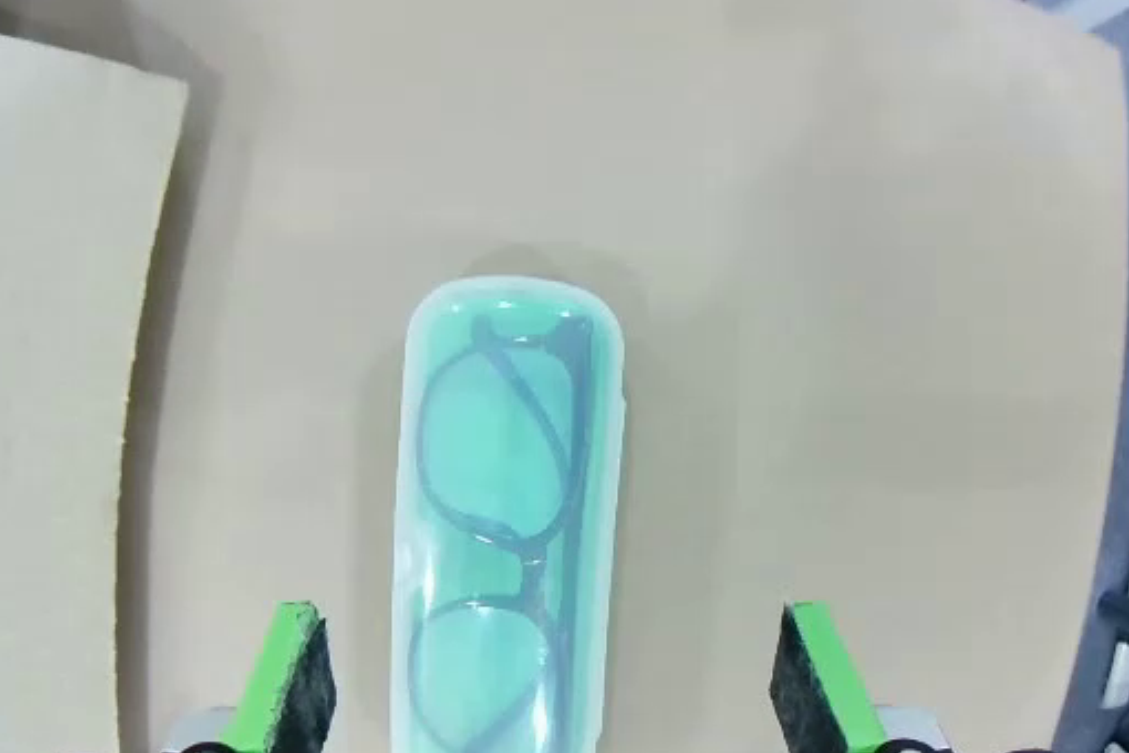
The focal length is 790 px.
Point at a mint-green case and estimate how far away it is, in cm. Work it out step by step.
Position in the image: (510, 545)
Opposite edges: (391, 549), (612, 564)
Size in pixels = √((612 − 391)² + (564 − 549)²) = 222 px
Physical size ≈ 6.5 cm
Depth = focal length × physical size ÷ size in pixels = 790 × 6.5 ÷ 222 = 23.1 cm
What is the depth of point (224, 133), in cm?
22.4
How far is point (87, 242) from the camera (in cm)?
19.0
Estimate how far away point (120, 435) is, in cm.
20.4
